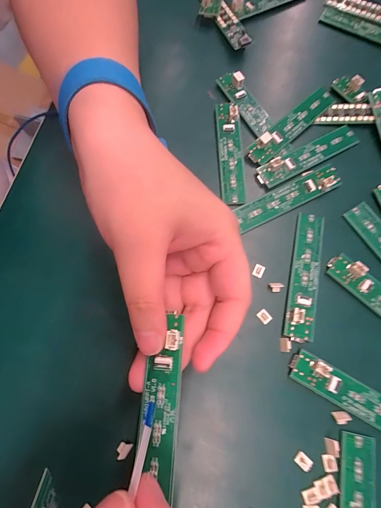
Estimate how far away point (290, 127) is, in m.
0.190
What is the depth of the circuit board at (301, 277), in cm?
17.0
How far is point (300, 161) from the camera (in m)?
0.189
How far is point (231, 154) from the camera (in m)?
0.188
